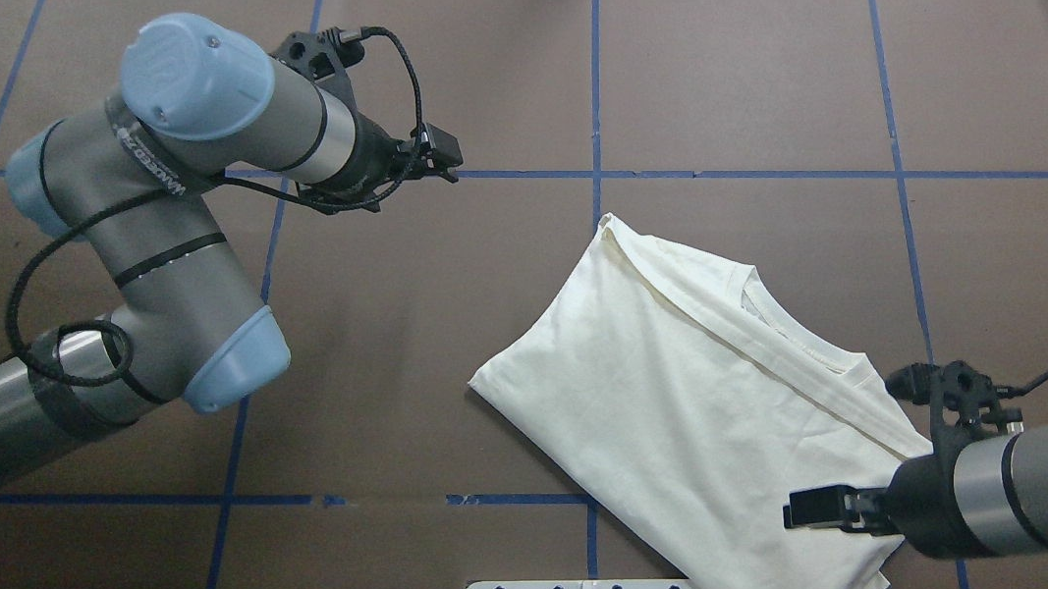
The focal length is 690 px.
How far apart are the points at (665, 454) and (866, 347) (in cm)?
27.5
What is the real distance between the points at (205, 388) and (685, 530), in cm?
48.1
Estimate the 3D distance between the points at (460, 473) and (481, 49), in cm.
57.5
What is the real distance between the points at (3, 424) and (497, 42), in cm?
71.1
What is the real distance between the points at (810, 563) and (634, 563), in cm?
18.4
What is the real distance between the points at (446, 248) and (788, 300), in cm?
42.8
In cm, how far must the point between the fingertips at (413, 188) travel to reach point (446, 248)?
14.5
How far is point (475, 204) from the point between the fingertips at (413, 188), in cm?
16.4
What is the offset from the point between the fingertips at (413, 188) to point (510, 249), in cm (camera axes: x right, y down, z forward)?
8.2, 6.3, 13.2
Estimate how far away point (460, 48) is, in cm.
97.2
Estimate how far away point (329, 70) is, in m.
0.58
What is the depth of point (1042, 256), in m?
0.86
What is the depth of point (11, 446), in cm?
44.4
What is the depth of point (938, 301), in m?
0.84
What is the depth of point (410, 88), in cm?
94.1
